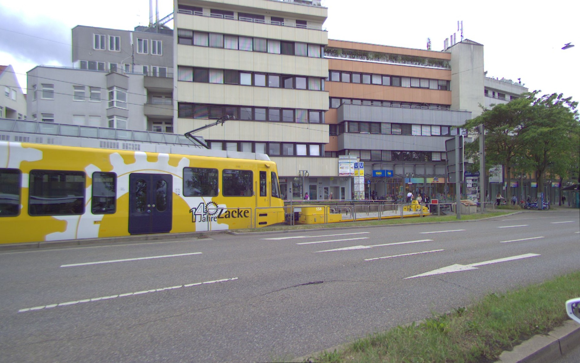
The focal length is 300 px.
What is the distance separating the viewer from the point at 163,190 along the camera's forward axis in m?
11.8

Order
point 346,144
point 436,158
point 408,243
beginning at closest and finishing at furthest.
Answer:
point 408,243 → point 346,144 → point 436,158

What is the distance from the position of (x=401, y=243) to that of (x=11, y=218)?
39.8 feet

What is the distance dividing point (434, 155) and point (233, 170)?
37.9m

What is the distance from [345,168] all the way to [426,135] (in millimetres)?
17046

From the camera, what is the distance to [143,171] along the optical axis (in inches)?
452

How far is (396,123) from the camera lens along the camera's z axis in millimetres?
46353

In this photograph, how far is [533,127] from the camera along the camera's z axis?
96.9 ft

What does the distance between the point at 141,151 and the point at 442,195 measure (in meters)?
43.8

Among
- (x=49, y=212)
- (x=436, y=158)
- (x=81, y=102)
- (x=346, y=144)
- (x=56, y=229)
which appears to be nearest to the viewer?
(x=56, y=229)

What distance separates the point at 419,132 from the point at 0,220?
4507 centimetres

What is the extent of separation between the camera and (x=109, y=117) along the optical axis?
3053 cm

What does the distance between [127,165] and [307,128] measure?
2572 cm

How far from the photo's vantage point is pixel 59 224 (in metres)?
10.0

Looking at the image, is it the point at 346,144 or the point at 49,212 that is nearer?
the point at 49,212

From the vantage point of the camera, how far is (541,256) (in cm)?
707

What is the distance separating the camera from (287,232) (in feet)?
40.8

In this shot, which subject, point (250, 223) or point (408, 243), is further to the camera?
point (250, 223)

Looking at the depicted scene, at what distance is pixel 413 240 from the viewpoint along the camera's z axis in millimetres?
9616

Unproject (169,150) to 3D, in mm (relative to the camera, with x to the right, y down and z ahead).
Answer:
(-5033, -1305, 12253)

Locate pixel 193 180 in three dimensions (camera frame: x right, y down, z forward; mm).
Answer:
(-4444, -157, 13386)

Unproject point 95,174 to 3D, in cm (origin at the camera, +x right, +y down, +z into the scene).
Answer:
(-710, -31, 1072)
